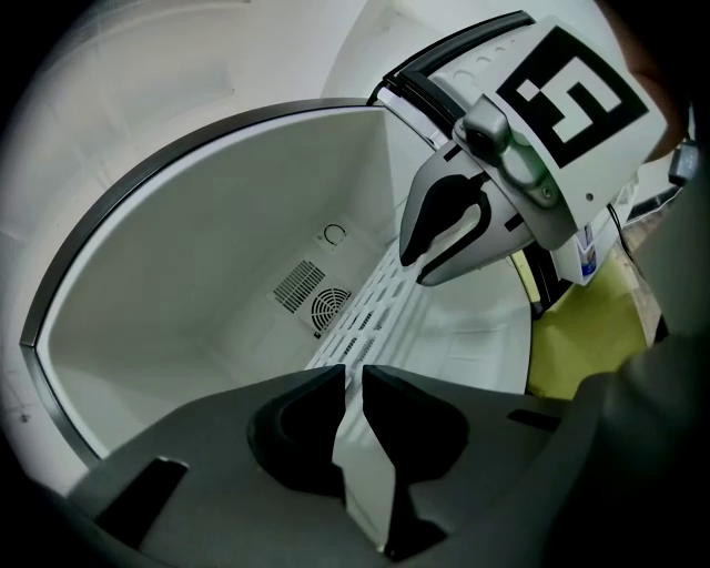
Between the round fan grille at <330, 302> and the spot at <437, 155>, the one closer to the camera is the spot at <437, 155>.
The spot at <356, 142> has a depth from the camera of 17.4 cm.
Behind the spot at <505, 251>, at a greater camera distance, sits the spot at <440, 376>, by 19.1 cm.
